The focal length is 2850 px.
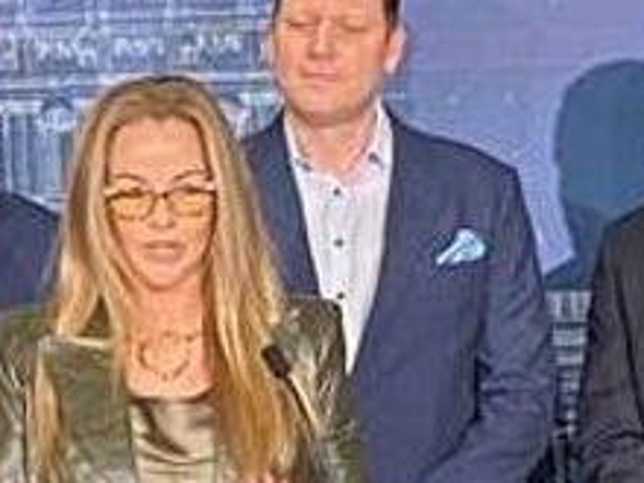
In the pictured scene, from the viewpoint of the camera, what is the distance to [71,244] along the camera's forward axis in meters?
3.32

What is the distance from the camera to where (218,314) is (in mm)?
3294

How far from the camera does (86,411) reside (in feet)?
10.8

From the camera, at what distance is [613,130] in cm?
499

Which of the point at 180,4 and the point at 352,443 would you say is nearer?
the point at 352,443

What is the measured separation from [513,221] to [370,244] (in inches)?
8.5

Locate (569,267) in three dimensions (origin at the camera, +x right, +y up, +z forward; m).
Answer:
(0.43, -0.05, 4.97)

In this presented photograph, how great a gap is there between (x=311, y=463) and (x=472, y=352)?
0.97m

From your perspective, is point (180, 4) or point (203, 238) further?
point (180, 4)

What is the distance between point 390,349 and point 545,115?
0.93 meters

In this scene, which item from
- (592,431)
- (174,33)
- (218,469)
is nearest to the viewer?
(218,469)

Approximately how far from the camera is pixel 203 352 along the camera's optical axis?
3.32 metres

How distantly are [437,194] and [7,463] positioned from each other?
3.75 ft

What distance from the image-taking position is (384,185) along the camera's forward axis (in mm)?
4286

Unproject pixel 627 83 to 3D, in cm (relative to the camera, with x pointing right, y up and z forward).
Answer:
(53, 27, 499)

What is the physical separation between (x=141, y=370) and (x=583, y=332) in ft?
5.41

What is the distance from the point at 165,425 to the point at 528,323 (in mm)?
1043

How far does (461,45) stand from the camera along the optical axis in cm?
498

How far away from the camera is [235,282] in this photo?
10.8ft

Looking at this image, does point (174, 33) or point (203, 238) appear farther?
point (174, 33)

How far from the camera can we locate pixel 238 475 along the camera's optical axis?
326 centimetres

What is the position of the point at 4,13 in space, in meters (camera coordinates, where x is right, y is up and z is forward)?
(-0.55, 0.40, 4.95)

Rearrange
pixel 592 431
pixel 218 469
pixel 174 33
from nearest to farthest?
pixel 218 469 → pixel 592 431 → pixel 174 33
